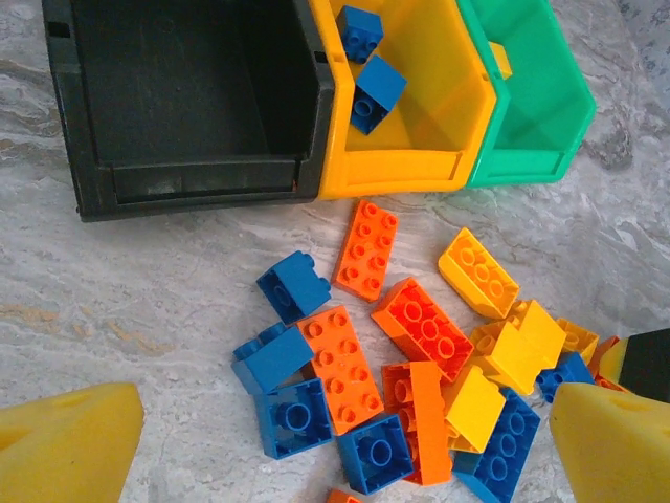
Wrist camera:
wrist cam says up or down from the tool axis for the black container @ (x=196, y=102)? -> up
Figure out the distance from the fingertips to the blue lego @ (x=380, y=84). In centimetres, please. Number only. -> 24.8
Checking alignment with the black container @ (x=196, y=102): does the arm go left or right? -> left
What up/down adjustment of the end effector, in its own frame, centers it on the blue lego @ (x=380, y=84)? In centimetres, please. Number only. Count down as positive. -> -5.4
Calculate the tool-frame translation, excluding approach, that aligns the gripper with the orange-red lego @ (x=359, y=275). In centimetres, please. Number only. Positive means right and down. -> [0.9, 5.2]
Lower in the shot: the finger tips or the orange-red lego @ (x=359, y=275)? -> The finger tips
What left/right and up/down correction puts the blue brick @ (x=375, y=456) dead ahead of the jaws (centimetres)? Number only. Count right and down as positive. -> [1.7, 12.6]
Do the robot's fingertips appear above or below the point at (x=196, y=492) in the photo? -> Above
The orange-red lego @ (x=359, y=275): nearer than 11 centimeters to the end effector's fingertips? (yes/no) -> No
